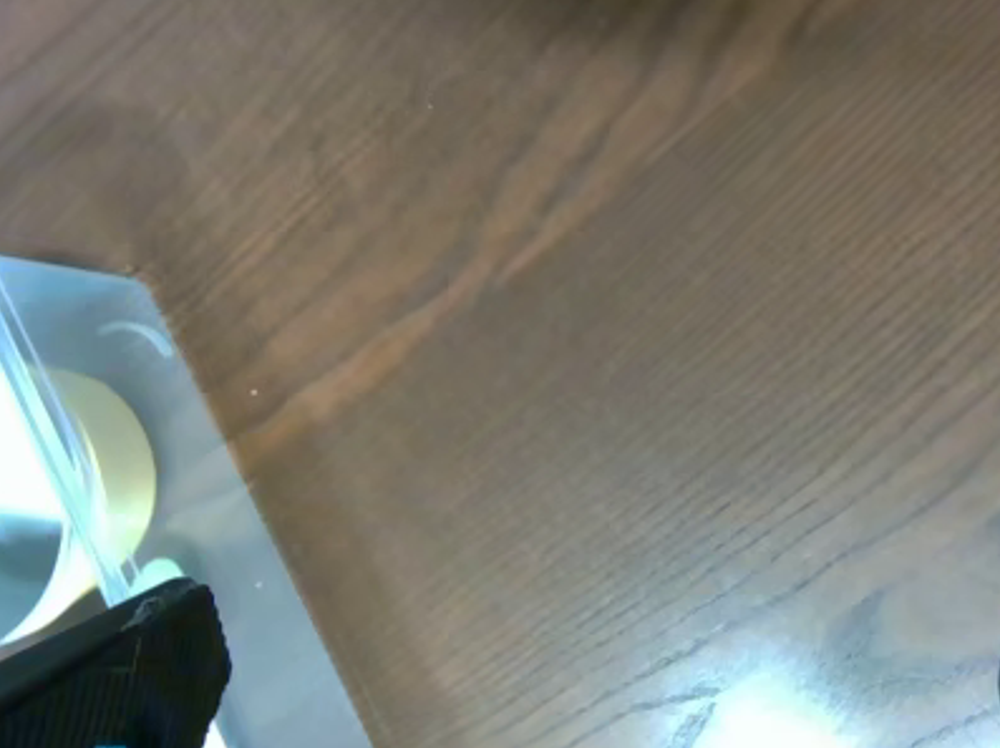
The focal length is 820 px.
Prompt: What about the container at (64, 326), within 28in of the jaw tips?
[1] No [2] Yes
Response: [2]

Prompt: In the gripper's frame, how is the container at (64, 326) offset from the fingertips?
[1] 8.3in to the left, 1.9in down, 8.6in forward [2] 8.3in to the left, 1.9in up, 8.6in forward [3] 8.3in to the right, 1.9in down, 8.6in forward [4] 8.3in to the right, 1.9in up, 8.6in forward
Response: [1]

